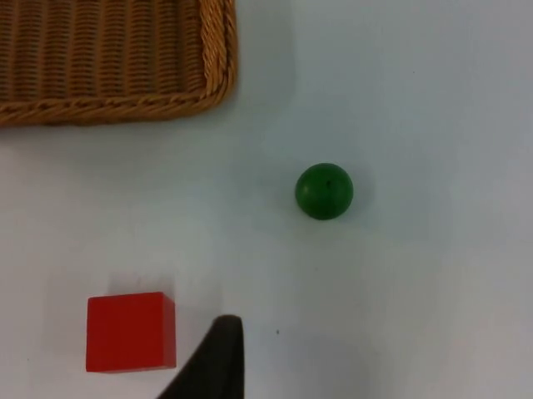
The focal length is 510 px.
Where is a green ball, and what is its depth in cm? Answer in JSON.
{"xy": [325, 191], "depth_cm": 37.8}
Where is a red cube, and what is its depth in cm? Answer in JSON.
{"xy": [132, 331], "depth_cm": 33.0}
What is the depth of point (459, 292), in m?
0.387
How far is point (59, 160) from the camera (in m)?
0.428
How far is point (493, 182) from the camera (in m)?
0.416
